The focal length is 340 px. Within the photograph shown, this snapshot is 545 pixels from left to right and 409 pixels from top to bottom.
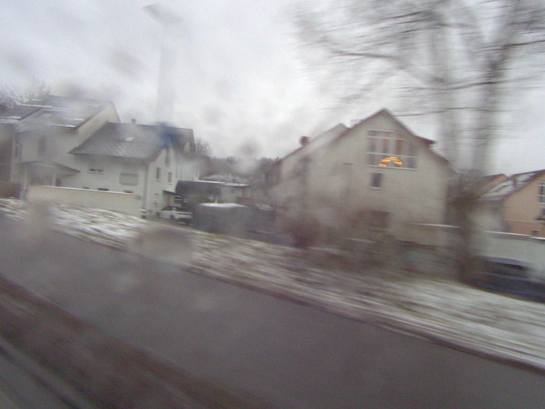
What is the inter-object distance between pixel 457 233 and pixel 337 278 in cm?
447

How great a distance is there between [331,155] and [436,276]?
64.4ft

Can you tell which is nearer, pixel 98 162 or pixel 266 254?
pixel 266 254

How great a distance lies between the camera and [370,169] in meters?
26.1

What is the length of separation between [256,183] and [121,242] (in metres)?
5.20

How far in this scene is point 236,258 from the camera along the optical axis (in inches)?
305

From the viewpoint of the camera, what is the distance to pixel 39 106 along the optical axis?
3752 cm

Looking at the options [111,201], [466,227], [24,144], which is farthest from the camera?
[24,144]

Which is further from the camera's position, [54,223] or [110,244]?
[54,223]

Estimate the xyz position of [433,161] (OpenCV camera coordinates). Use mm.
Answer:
(12738, -3282, 26192)

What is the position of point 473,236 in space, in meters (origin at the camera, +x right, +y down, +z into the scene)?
(4.63, 0.72, 7.56)

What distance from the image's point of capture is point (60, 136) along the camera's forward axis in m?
34.0

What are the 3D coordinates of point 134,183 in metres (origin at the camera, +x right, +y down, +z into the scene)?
(-13.63, -1.95, 33.93)

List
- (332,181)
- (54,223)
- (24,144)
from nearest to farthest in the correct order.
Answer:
(54,223)
(332,181)
(24,144)

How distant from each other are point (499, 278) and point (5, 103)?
62.9 m

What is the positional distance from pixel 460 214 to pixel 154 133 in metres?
7.93

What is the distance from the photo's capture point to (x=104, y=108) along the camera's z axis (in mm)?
38720

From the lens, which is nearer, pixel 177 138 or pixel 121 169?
pixel 177 138

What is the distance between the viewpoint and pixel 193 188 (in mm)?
55759

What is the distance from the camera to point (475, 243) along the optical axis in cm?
860

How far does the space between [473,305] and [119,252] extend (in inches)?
281

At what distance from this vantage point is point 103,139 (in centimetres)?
3631

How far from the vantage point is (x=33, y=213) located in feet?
42.9
